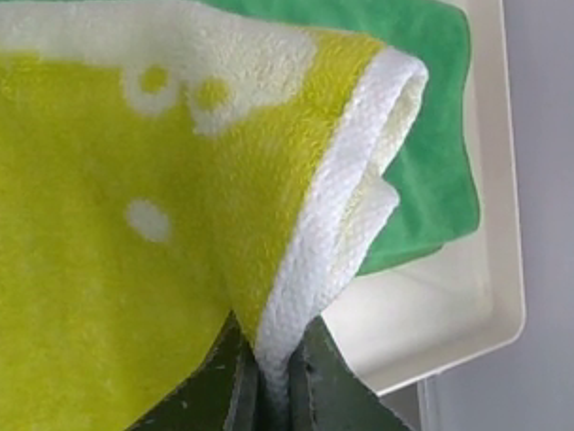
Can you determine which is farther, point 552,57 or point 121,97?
point 552,57

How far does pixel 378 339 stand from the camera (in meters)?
0.416

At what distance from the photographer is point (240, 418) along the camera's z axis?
0.287 feet

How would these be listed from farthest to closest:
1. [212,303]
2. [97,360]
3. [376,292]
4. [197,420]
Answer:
1. [376,292]
2. [97,360]
3. [212,303]
4. [197,420]

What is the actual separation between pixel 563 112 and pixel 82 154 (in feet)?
1.067

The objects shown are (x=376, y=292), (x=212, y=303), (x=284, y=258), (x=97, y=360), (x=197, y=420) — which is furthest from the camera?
(x=376, y=292)

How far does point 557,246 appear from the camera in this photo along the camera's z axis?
17.25 inches

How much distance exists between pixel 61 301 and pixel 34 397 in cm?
2.6

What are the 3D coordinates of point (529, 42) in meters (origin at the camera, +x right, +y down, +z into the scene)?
(0.142, -0.101, 0.431)

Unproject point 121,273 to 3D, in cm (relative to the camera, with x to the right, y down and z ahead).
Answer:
(-3.9, 1.4, 17.5)

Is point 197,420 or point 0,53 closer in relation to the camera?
point 197,420

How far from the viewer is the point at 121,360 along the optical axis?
178 millimetres

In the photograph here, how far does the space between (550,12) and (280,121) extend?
34.2cm

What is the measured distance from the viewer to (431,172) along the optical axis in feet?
1.285

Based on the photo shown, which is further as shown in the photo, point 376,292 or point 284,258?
point 376,292

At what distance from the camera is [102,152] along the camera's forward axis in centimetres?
17.0

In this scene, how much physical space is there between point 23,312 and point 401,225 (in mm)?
232

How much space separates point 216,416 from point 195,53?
0.082 metres

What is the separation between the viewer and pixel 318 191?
11.8cm

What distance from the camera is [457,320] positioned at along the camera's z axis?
1.486 feet

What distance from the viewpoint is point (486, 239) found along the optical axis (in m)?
0.459

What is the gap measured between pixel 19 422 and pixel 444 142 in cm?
27.3

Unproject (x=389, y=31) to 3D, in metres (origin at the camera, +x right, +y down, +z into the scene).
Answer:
(0.052, -0.093, 0.374)
